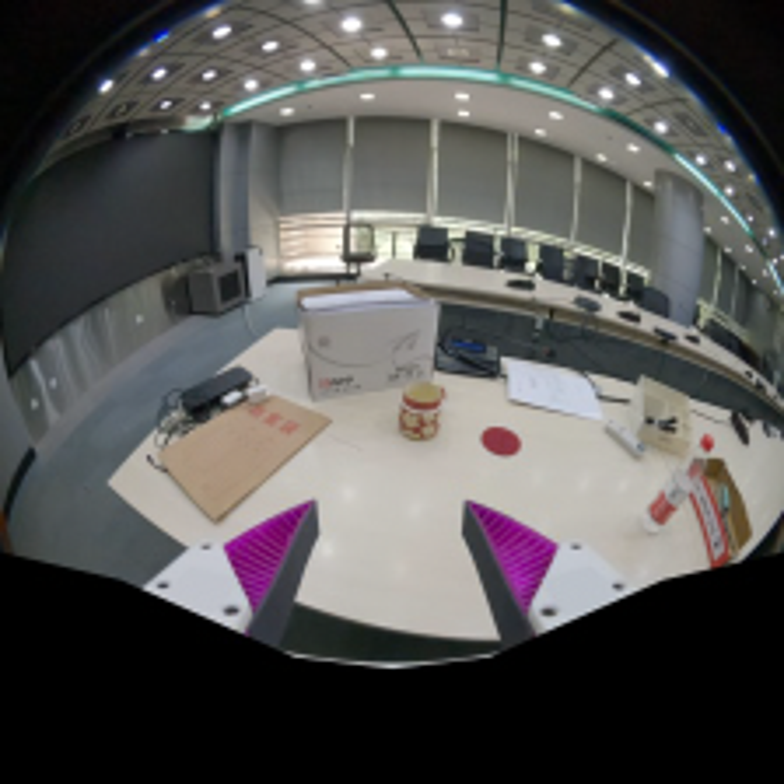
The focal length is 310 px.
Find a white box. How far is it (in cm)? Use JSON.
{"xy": [365, 341], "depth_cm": 67.6}
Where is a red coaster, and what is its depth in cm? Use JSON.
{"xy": [502, 442], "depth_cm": 62.0}
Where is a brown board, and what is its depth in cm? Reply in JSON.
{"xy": [243, 449], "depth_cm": 55.7}
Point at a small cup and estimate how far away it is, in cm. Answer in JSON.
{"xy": [421, 411], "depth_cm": 58.2}
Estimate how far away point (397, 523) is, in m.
0.450
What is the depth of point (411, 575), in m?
0.371
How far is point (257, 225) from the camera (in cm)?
378.6
